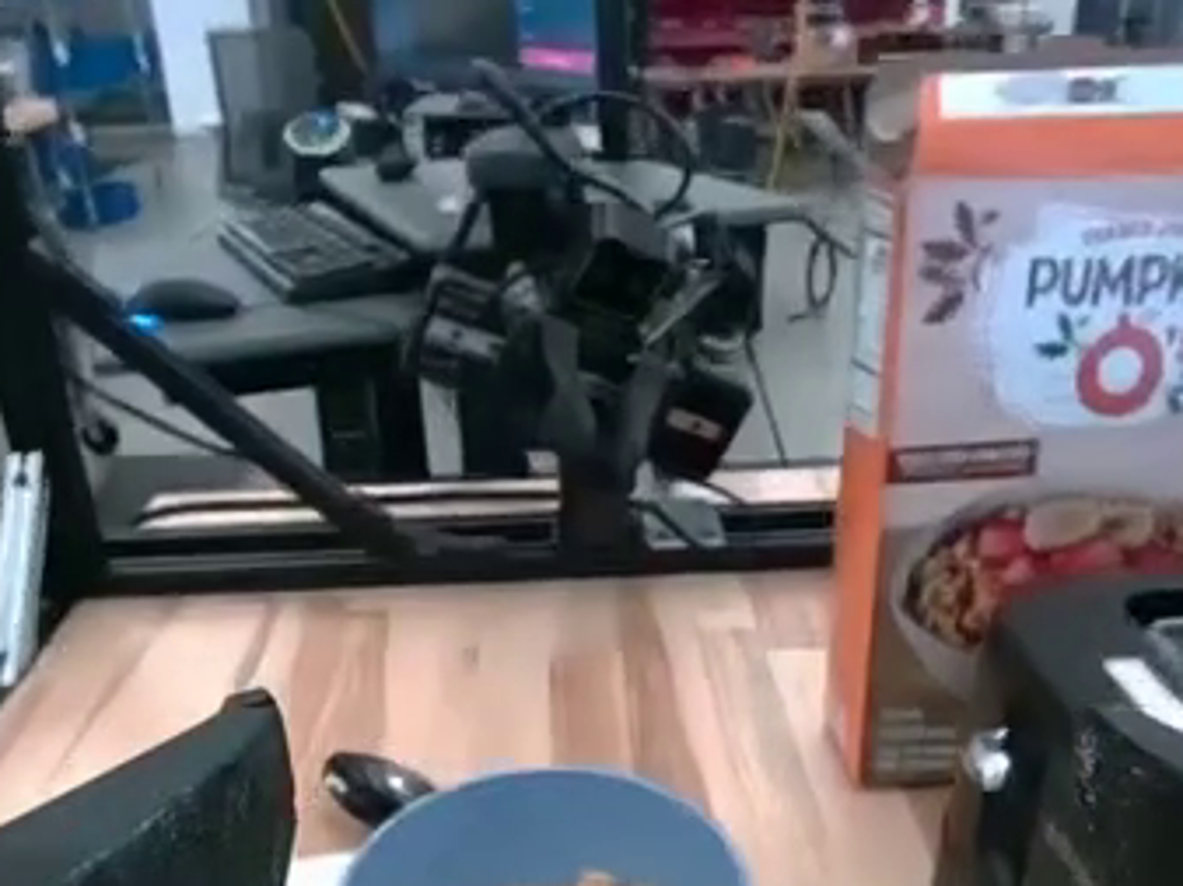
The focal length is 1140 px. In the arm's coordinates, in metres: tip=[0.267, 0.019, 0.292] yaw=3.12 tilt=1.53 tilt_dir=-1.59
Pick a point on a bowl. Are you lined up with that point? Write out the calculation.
Bowl: pixel (505, 835)
Going straight down, the gripper lands: below the picture
Error right in the picture ≈ -0.052 m
Error up in the picture ≈ 0.291 m
Picture right, in the arm's axes = (cos(yaw), sin(yaw)) = (cos(3.12), sin(3.12)) = (-1.000, 0.022)
Picture up, in the arm's axes = (-sin(yaw), cos(yaw)) = (-0.022, -1.000)
Move = error right · picture right + error up · picture up = -0.052 · (-1.000, 0.022) + 0.291 · (-0.022, -1.000) = (0.046, -0.292) m
Target = tip + move = (0.267, 0.019) + (0.046, -0.292) = (0.313, -0.273) m
Distance to move = √(0.046² + (-0.292)²) = 0.296 m
Lined up (within 0.02 m)? 0.296 ≥ 0.02, so no
